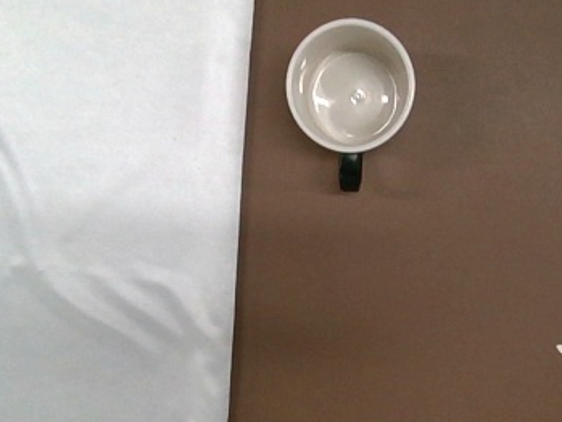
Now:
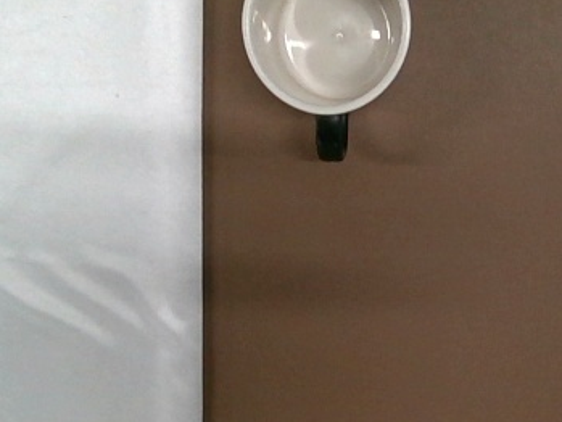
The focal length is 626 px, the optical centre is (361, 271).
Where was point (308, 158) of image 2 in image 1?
[329, 192]
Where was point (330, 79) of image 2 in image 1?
[348, 129]
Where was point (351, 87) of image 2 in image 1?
[364, 136]
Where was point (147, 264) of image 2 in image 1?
[189, 279]
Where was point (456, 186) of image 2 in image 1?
[449, 217]
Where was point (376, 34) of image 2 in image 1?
[384, 96]
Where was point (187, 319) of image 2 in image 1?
[221, 326]
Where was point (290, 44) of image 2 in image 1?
[317, 101]
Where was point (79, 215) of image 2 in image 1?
[135, 236]
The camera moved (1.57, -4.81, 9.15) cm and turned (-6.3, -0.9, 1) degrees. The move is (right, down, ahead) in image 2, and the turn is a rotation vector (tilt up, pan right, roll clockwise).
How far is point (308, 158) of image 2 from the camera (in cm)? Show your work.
Match in image 1: (329, 192)
Lens distortion: small
Without the rotation = (329, 192) rotated by (6.3, 0.9, -1) degrees = (336, 121)
Parallax in y = 121 - 158 = -37 px
Pixels from centre = 121 - 271 = -150 px
Depth = (focal length * move down - pixels from centre * move ahead) / parallax = (626 * (-4.81) - (-150) * 9.15) / (-37) = (-3011.06 - (-1372.5)) / (-37) = -1638.56 / (-37) = 44.3 cm
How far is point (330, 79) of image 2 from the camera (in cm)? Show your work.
Match in image 1: (348, 129)
Lens distortion: small
Without the rotation = (348, 129) rotated by (6.3, 0.9, -1) degrees = (354, 55)
Parallax in x = 354 - 330 = 24 px
Pixels from centre = 354 - 361 = -7 px
Depth = (focal length * move right - pixels from centre * move ahead) / parallax = (626 * 1.57 - (-7) * 9.15) / 24 = (982.82 - (-64.05)) / 24 = 1046.87 / 24 = 43.6 cm
